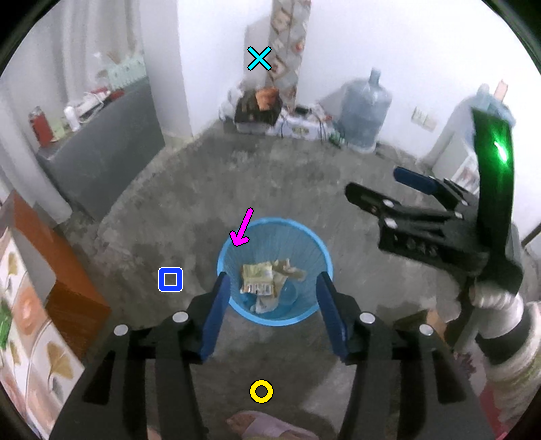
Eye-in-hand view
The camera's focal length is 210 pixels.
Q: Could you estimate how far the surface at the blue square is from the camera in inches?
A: 23.9 in
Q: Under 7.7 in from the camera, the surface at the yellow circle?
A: no
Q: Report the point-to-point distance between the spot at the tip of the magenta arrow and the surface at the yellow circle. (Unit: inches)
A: 16.7 in
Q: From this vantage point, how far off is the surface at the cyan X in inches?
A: 39.1 in
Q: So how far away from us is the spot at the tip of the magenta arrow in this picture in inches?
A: 19.0 in
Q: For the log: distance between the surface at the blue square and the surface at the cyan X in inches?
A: 51.9 in
